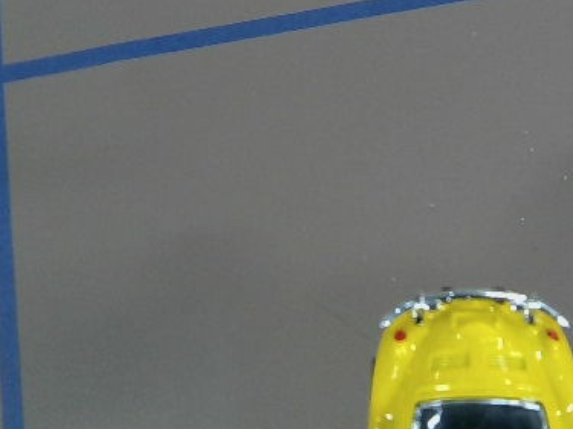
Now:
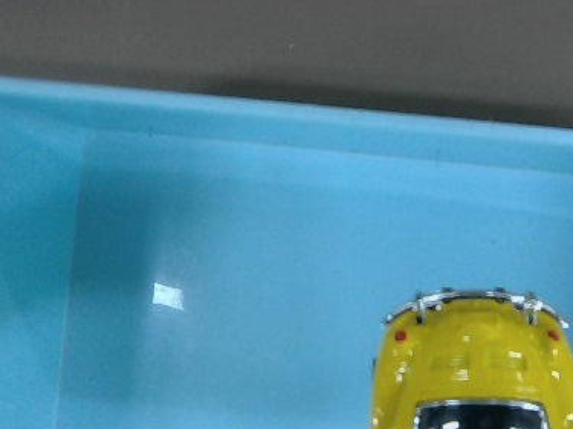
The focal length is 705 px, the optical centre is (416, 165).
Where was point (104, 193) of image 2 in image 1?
out of view
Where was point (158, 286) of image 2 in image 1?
out of view
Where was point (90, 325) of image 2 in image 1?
out of view
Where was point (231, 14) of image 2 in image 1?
out of view
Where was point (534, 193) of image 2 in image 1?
out of view
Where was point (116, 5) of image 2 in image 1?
out of view
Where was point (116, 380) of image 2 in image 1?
out of view
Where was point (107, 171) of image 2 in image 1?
out of view
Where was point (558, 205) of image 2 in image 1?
out of view
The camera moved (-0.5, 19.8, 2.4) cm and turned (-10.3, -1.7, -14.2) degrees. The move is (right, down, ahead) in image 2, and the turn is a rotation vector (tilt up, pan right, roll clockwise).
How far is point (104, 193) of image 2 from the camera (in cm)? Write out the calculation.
Same point in image 1: out of view, so can't triangulate
Estimated depth ≈ 33.2 cm
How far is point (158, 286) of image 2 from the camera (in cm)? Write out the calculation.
Same point in image 1: out of view, so can't triangulate
Estimated depth ≈ 33.0 cm
